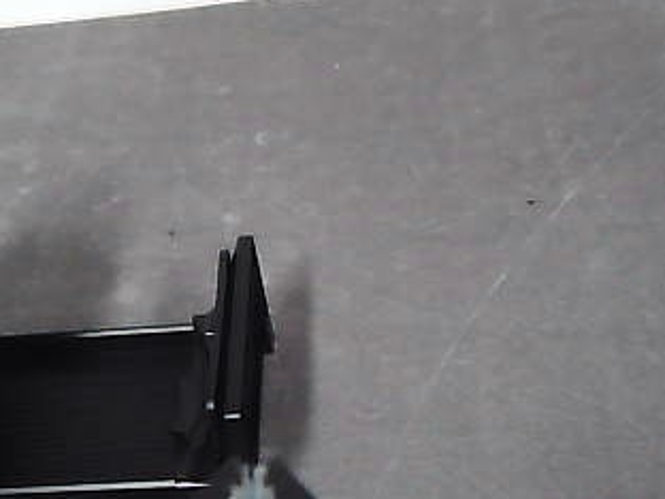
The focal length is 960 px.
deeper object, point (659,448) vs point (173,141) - Point (173,141)
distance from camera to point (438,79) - 71.0 cm
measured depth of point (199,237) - 60.8 cm
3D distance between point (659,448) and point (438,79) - 33.5 cm
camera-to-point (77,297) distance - 57.6 cm
